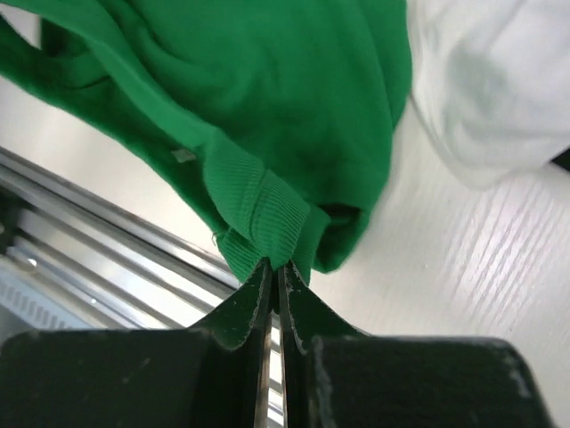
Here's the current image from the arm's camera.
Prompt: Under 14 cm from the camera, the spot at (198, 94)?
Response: no

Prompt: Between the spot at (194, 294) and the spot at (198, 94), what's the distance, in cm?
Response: 15.7 cm

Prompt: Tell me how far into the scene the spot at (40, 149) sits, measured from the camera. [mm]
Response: 336 mm

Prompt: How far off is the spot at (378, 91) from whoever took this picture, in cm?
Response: 20.5 cm

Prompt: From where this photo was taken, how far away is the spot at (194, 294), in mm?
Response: 289 mm

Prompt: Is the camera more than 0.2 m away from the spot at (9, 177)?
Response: yes

